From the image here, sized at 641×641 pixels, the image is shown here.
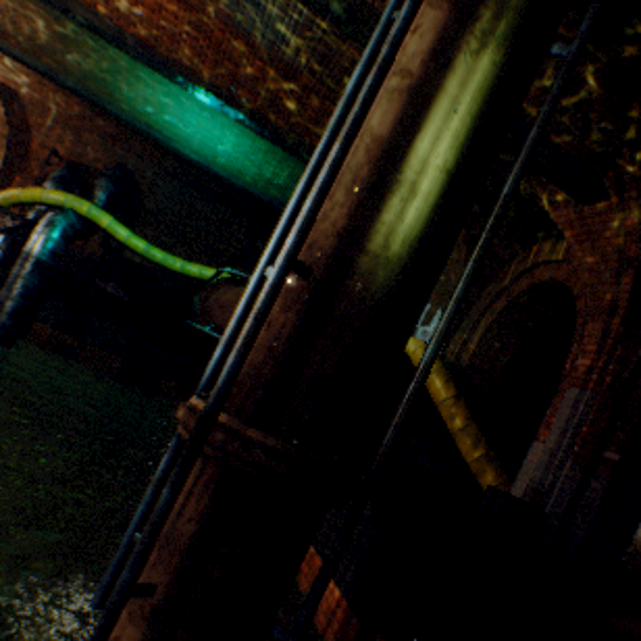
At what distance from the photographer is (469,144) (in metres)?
4.41

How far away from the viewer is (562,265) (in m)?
10.0

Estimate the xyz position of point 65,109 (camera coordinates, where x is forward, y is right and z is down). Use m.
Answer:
(20.09, -6.39, -5.36)

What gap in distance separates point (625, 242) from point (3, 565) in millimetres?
13881

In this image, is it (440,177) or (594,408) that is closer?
(440,177)

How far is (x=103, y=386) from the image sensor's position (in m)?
18.6

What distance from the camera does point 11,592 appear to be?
13.6 m

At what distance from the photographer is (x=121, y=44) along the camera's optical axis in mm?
11503

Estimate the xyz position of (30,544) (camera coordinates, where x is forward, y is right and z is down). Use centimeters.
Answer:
(1601, -635, 515)

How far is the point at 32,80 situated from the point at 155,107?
563 cm

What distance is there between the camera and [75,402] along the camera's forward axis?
60.6ft

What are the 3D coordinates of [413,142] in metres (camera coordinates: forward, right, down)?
(4.33, 0.62, -1.10)

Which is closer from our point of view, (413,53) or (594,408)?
(413,53)

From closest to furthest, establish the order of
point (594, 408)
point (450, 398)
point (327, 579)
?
point (327, 579) < point (594, 408) < point (450, 398)

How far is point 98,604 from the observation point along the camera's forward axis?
492 centimetres

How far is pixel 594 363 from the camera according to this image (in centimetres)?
757

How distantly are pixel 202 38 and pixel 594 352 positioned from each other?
7093 mm

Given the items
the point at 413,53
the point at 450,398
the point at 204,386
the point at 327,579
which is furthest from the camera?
the point at 450,398

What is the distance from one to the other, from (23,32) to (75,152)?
18.9ft

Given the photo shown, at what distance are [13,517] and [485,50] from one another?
16163 millimetres

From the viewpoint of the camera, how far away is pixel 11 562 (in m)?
15.0

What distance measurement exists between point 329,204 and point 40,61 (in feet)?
44.0
